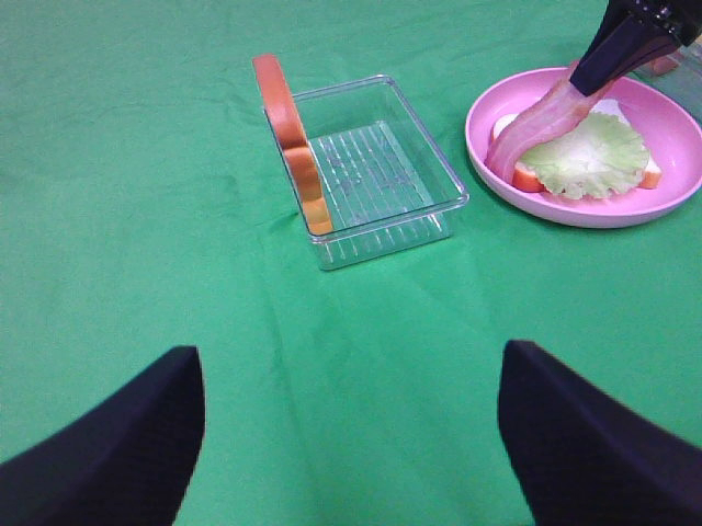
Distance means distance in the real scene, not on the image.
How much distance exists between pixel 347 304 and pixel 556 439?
33.4cm

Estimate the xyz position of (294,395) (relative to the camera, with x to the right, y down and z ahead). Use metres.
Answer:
(-0.038, 0.109, 0.378)

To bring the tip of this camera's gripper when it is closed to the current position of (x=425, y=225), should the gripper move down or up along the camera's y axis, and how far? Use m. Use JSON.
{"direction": "up", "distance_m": 0.043}

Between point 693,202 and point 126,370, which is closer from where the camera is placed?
point 126,370

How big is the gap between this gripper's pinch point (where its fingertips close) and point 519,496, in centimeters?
26.3

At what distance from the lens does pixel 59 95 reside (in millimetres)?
632

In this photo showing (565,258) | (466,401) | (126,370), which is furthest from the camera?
(565,258)

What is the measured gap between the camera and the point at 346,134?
563mm

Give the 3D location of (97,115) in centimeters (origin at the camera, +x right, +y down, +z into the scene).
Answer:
(-27.9, -13.7, 60.5)

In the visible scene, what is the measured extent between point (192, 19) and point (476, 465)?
0.661m

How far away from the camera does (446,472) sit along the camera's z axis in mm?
340

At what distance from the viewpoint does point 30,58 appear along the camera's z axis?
2.264 feet

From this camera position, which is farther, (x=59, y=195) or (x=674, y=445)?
(x=59, y=195)

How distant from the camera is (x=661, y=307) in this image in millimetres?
411

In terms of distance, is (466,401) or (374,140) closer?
(466,401)

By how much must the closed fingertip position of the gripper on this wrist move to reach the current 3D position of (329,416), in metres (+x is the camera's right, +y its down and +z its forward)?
(-0.013, 0.089, 0.246)

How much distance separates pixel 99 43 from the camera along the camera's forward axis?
707mm

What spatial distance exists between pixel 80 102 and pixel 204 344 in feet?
1.226

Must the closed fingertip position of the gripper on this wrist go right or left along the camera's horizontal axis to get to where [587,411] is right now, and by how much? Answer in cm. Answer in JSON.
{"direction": "right", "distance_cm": 3.8}

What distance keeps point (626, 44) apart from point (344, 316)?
0.277 metres

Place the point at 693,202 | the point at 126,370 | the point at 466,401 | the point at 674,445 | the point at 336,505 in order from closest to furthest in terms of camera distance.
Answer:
the point at 674,445 < the point at 336,505 < the point at 466,401 < the point at 126,370 < the point at 693,202

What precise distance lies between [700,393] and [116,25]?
768mm

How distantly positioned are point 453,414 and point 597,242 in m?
0.199

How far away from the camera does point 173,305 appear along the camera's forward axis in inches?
17.02

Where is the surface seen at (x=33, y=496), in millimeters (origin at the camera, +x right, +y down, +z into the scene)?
(-38, 31, 65)

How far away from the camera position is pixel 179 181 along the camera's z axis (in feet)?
1.733

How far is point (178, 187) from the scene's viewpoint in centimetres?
52.1
